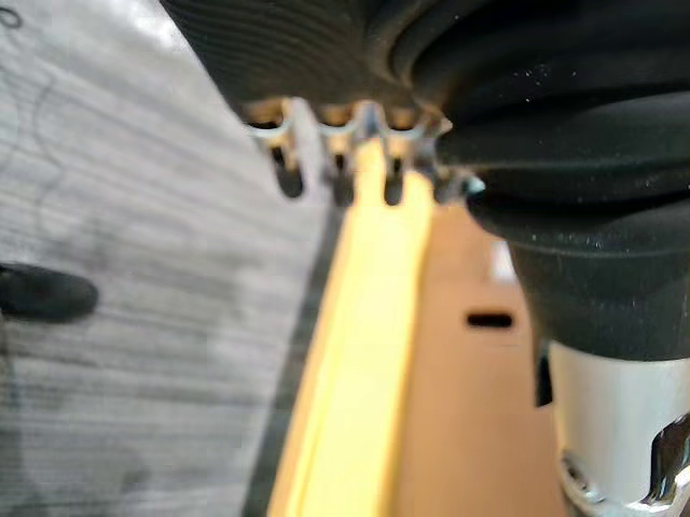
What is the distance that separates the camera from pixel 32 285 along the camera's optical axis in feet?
1.429

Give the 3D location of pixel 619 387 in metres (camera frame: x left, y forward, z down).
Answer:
(-0.059, 0.073, 0.026)

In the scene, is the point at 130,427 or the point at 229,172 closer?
the point at 130,427

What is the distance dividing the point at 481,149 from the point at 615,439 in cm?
9.8

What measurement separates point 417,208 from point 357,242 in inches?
6.01

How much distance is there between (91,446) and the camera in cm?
45.3

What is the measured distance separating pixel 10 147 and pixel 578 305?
645mm

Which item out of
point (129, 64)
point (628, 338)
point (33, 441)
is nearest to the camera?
point (628, 338)

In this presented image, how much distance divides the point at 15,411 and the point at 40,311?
128 millimetres

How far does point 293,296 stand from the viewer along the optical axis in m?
0.673

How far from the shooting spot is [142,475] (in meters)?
0.485

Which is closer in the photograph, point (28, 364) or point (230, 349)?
point (28, 364)

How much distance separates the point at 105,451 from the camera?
0.462m

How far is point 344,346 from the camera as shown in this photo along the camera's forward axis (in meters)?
0.473

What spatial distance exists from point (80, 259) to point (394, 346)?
1.578ft

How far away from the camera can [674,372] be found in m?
0.067

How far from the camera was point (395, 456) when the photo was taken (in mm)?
497

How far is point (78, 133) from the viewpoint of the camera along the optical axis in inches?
18.78

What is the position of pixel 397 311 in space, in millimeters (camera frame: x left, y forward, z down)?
(-70, 542, 70)

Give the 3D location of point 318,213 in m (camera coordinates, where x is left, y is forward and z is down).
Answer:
(0.082, 0.730, -0.125)

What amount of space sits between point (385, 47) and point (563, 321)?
0.070m

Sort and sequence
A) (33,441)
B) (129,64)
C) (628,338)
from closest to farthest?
(628,338) < (33,441) < (129,64)

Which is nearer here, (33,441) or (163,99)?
(33,441)
